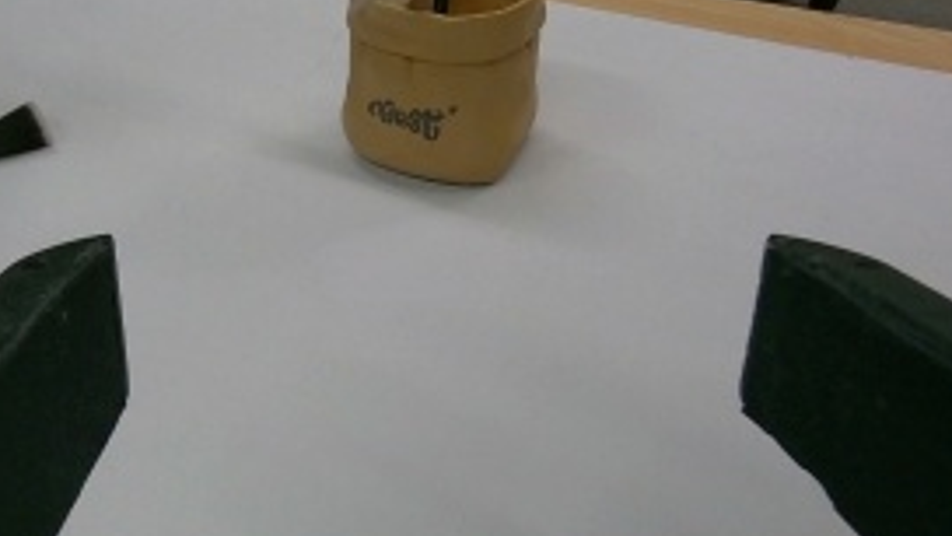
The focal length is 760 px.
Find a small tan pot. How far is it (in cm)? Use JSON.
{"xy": [442, 78], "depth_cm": 28.6}
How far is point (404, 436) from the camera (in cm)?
22.7
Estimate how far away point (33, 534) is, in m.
0.075
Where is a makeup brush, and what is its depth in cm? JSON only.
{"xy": [8, 138], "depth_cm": 36.4}
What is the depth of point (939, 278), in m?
0.258
